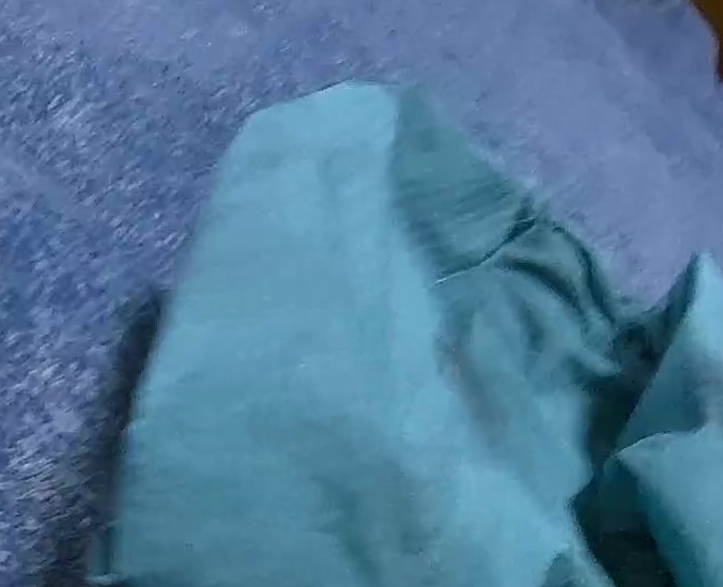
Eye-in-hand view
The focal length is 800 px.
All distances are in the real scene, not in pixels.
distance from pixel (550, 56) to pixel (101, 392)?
30.6 inches.

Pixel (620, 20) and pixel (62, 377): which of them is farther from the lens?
Pixel (620, 20).

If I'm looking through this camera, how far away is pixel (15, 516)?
8.6 inches.

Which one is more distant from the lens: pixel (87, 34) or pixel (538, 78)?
Pixel (538, 78).

